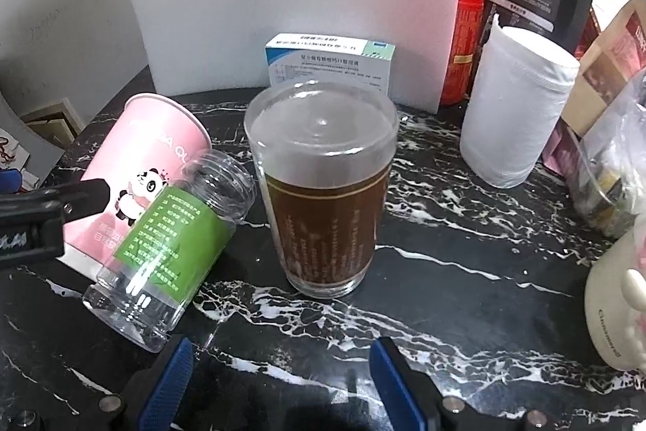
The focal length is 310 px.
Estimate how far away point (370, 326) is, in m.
0.185
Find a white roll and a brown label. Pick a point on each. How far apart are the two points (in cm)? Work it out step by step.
White roll: pixel (516, 72), depth ≈ 14.3 cm
Brown label: pixel (326, 229), depth ≈ 12.7 cm
Difference across the image ≈ 18.7 cm
Depth difference = 14.3 - 12.7 = 1.6 cm
Straight-line distance = sqrt(difference across the image^2 + depth difference^2) = sqrt(18.7^2 + 1.6^2) = 18.8 cm
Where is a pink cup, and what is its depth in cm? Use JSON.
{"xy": [155, 134], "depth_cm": 19.9}
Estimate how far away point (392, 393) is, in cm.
9.2
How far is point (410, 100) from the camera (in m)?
0.282
